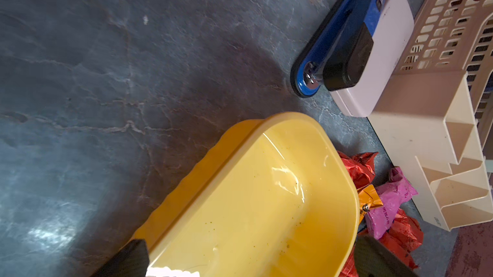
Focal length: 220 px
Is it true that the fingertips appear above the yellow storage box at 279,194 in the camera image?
no
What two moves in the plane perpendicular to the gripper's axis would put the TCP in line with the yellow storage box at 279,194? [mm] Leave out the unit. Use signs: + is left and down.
(-31, 83)
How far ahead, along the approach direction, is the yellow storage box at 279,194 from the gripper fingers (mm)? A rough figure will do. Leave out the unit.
118
